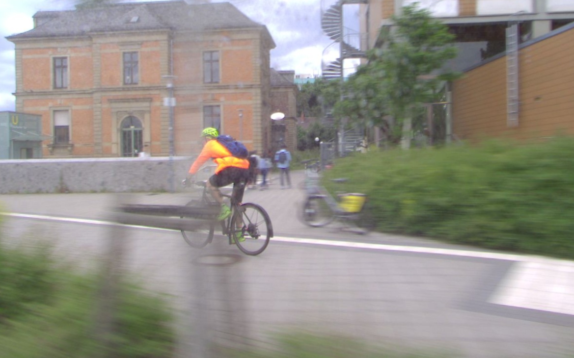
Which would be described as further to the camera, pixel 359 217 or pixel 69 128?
pixel 69 128

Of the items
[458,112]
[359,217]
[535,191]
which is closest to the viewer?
[535,191]

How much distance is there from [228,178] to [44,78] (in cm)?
3754

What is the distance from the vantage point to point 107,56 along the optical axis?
36846 millimetres

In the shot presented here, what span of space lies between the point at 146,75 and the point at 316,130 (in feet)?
150

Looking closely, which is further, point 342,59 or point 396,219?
point 342,59

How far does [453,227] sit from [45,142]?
38.2 metres

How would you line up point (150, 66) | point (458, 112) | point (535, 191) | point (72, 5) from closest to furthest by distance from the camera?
point (72, 5) → point (535, 191) → point (458, 112) → point (150, 66)

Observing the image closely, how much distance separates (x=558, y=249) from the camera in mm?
6015

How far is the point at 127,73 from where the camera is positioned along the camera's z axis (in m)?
42.1

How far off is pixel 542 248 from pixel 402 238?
2.08 metres

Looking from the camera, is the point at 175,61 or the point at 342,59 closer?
the point at 342,59

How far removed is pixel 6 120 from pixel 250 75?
16718 mm

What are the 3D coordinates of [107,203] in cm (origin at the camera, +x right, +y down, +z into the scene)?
(-536, 70, 1431)

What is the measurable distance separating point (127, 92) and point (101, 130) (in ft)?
11.6

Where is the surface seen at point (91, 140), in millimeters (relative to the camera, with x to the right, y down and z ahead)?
(-15632, -2978, 38026)

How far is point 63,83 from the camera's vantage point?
1506 inches

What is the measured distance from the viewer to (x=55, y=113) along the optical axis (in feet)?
126

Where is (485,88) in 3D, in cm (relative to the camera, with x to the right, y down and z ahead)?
(878, -390, 2133)

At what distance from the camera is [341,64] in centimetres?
3279

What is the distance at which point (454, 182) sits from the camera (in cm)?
800

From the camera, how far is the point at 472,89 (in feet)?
74.8

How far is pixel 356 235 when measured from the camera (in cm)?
814
